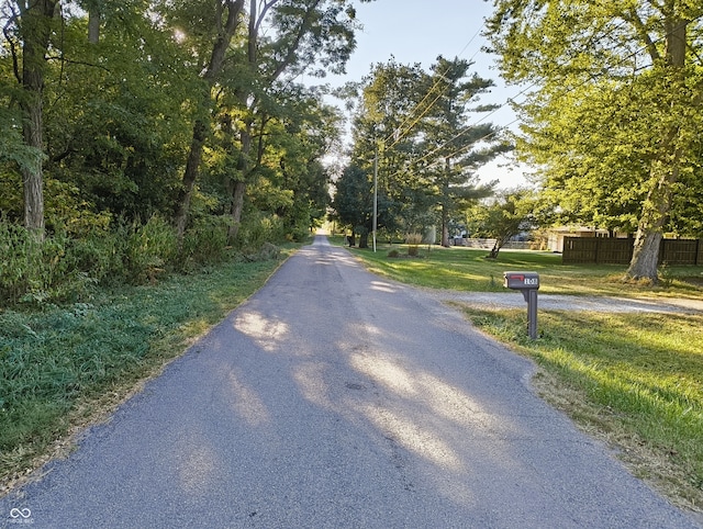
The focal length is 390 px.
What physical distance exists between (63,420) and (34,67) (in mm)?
6499

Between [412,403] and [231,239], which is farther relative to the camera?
[231,239]

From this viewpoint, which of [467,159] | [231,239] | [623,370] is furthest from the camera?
[467,159]

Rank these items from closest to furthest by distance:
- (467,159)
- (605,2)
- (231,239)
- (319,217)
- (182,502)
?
1. (182,502)
2. (605,2)
3. (231,239)
4. (467,159)
5. (319,217)

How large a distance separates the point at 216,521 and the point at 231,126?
57.8ft

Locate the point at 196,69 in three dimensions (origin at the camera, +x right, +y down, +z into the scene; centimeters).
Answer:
(-409, -513, 1025)

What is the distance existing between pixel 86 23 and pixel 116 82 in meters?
2.51

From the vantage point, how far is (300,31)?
50.4 feet

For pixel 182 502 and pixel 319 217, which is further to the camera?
pixel 319 217

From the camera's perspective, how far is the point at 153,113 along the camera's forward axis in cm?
927

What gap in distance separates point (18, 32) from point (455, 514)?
8.77 meters

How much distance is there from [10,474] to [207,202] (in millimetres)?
12181

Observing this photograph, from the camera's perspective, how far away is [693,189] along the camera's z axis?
12680mm

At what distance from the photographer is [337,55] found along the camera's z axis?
1692 cm

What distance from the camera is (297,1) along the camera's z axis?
47.6ft

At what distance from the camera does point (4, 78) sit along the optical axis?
6828 mm

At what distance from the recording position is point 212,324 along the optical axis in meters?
5.85

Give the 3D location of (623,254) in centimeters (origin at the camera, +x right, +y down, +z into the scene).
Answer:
(1564, -60, 2239)

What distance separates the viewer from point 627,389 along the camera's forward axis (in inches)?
151

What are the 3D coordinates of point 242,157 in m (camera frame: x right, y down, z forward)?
(-4.73, -4.63, 16.84)

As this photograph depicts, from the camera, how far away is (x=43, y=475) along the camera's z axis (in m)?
2.25

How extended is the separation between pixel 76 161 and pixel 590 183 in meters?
14.6
